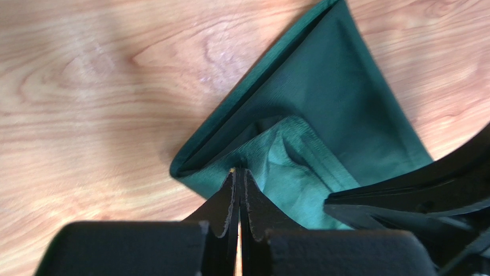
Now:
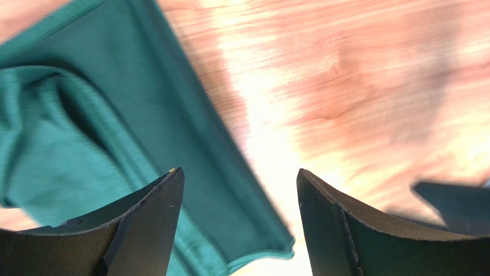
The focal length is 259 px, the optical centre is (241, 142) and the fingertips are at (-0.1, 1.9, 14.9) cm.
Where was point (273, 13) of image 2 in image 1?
[450, 32]
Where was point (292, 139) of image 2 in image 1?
[424, 134]
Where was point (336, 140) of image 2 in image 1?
[450, 132]
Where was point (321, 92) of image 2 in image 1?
[456, 95]
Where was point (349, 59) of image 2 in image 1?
[482, 67]
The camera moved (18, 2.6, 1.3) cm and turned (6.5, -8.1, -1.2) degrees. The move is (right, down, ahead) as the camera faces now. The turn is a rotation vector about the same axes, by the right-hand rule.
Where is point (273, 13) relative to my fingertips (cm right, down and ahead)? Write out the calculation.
Same point in image 1: (450, 32)
Lens distortion: small
Corrected for the turn = (450, 32) rotated by (-6.5, 8.1, 1.2) degrees = (510, 58)
Disparity in x = 510 − 273 = 237 px
Pixels from centre = 510 − 241 = 269 px
Depth = (focal length × move right − pixels from centre × move ahead) / disparity = (259 × 18 − 269 × 1.3) / 237 = (4662 − 349.7) / 237 = 4312.3 / 237 = 18.2 cm
Right of the camera = (x − centre x) × depth / focal length = (273 − 241) × 18.2 / 259 = 2.2 cm
Down from the camera = (y − centre y) × depth / focal length = (13 − 142) × 18.2 / 259 = -9.1 cm
From the fingertips = (right, down, depth) − fingertips = (2.2, -9.1, 18.2) − (-0.1, 1.9, 14.9) = (2.3, -11.0, 3.3) cm
Would the fingertips close on that exact spot? no
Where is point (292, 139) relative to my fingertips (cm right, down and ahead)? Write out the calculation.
Same point in image 1: (424, 134)
Lens distortion: small
Corrected for the turn = (424, 134) rotated by (-6.5, 8.1, 1.2) degrees = (486, 169)
Disparity in x = 486 − 292 = 194 px
Pixels from centre = 486 − 241 = 245 px
Depth = (focal length × move right − pixels from centre × move ahead) / disparity = (259 × 18 − 245 × 1.3) / 194 = (4662 − 318.5) / 194 = 4343.5 / 194 = 22.4 cm
Right of the camera = (x − centre x) × depth / focal length = (292 − 241) × 22.4 / 259 = 4.4 cm
Down from the camera = (y − centre y) × depth / focal length = (139 − 142) × 22.4 / 259 = -0.3 cm
From the fingertips = (right, down, depth) − fingertips = (4.4, -0.3, 22.4) − (-0.1, 1.9, 14.9) = (4.5, -2.2, 7.5) cm
Would the fingertips close on that exact spot? no
